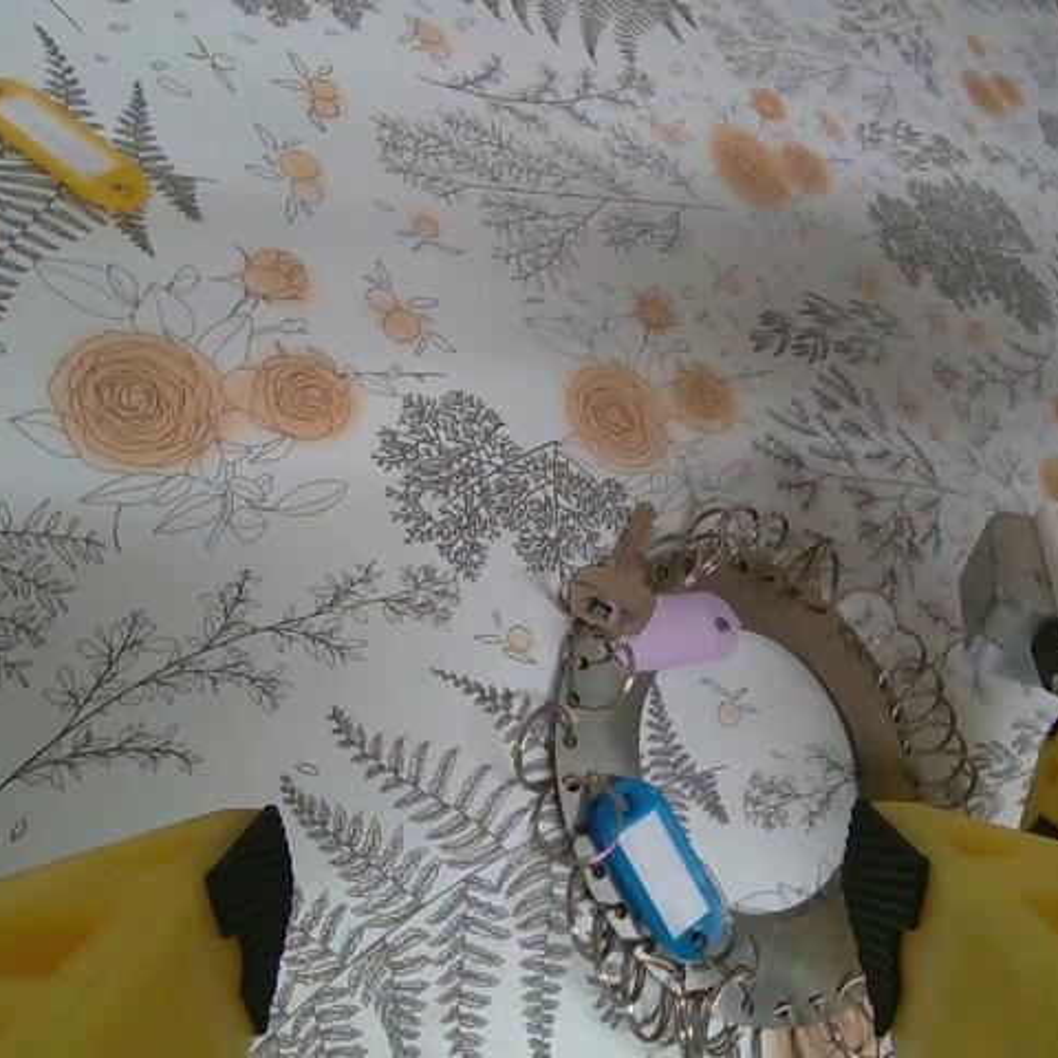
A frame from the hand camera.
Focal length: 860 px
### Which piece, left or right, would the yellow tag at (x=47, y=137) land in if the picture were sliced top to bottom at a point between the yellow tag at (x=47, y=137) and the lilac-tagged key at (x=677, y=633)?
Left.

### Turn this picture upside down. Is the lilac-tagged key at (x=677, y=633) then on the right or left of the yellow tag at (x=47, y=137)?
Left.

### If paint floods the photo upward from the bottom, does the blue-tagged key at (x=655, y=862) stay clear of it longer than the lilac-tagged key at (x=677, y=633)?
No.

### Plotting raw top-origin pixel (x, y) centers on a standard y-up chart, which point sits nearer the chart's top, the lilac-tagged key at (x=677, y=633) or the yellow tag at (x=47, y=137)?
The lilac-tagged key.

